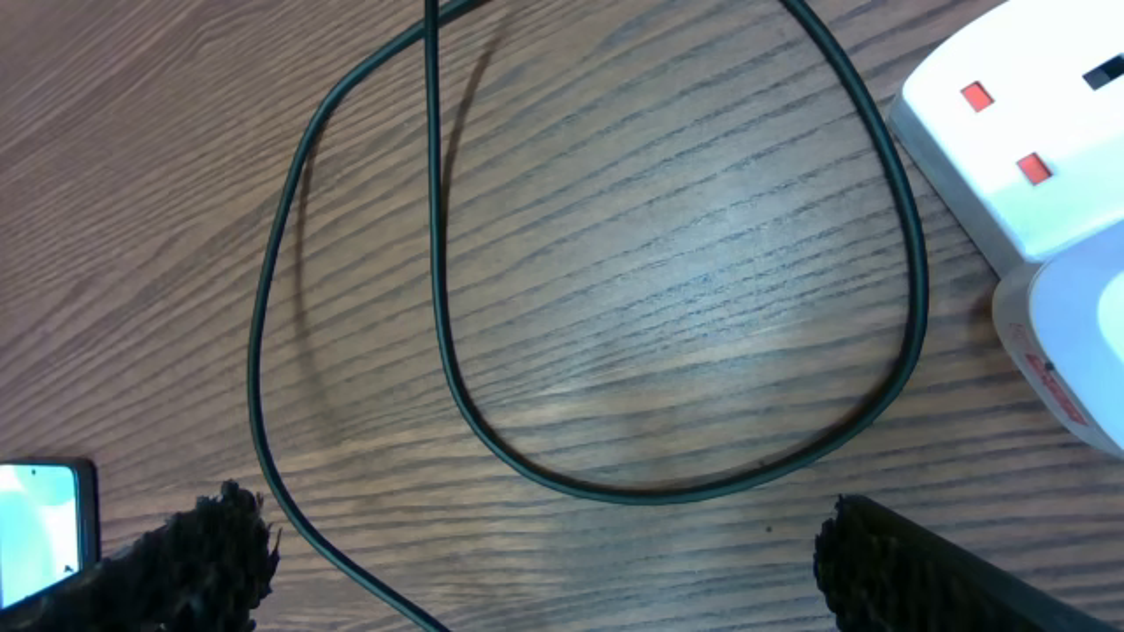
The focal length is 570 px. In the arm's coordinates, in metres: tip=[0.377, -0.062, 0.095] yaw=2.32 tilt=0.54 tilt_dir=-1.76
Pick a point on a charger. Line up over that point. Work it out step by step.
Charger: pixel (1008, 106)
Spot straight below the gripper: (661, 418)
Gap right in the picture: about 0.088 m
Gap up in the picture: about 0.086 m
Picture right, in the arm's axes = (cos(yaw), sin(yaw)) = (cos(2.32), sin(2.32)) = (-0.681, 0.732)
Picture up, in the arm's axes = (-sin(yaw), cos(yaw)) = (-0.732, -0.681)
Move = gap right * picture right + gap up * picture up = 0.088 * (-0.681, 0.732) + 0.086 * (-0.732, -0.681) = (-0.123, 0.006) m
Goal = tip + move = (0.377, -0.062) + (-0.123, 0.006) = (0.254, -0.056) m
Distance to move = sqrt((-0.123)^2 + 0.006^2) = 0.123 m
Lined up to begin with (within 0.02 m)? 0.123 >= 0.02, so no
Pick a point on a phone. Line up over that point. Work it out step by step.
Phone: pixel (48, 485)
Spot straight below the gripper: (661, 418)
Gap right in the picture: about -0.323 m
Gap up in the picture: about -0.058 m
Picture right, in the arm's axes = (cos(yaw), sin(yaw)) = (cos(2.32), sin(2.32)) = (-0.681, 0.732)
Picture up, in the arm's axes = (-sin(yaw), cos(yaw)) = (-0.732, -0.681)
Move = gap right * picture right + gap up * picture up = -0.323 * (-0.681, 0.732) + (-0.058) * (-0.732, -0.681) = (0.262, -0.197) m
Goal = tip + move = (0.377, -0.062) + (0.262, -0.197) = (0.639, -0.259) m
Distance to move = sqrt(0.262^2 + (-0.197)^2) = 0.328 m
Lined up to begin with (within 0.02 m)? 0.328 >= 0.02, so no
